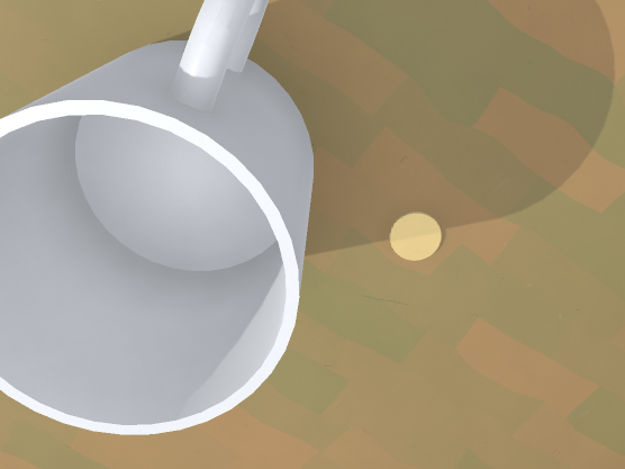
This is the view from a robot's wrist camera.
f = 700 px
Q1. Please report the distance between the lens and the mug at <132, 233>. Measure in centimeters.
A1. ~25.2 centimeters.

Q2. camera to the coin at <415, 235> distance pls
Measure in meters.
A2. ~0.250 meters.

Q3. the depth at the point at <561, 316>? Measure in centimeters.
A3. ~26.3 centimeters.

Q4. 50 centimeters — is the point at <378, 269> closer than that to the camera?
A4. Yes.

